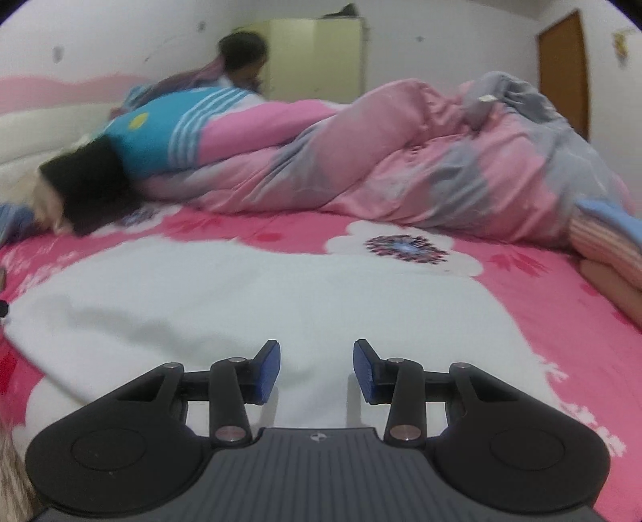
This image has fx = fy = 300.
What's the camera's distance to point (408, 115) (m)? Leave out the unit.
0.595
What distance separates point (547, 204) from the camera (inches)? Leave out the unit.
18.0
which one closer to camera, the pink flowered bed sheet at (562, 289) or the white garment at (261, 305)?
white garment
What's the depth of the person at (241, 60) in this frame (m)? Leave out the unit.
0.926
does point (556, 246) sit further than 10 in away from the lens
Yes
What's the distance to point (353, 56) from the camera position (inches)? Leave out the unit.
71.0
